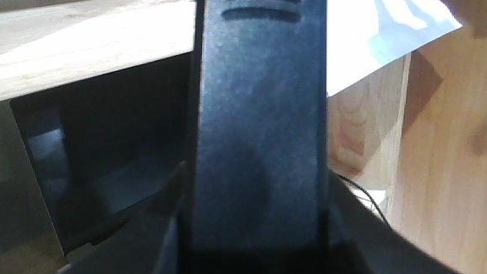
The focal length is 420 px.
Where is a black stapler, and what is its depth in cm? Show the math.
Pixel: (258, 86)
Edges: (191, 119), (325, 119)
Size in pixels = 325 − 191 = 134 px
True size ≈ 2.9 cm
Depth = focal length × true size ÷ size in pixels = 420 × 2.9 ÷ 134 = 9.1 cm
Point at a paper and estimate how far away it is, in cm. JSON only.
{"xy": [372, 26], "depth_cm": 46.4}
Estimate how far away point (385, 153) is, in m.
0.736
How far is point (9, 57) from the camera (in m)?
0.182
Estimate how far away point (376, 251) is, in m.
0.078
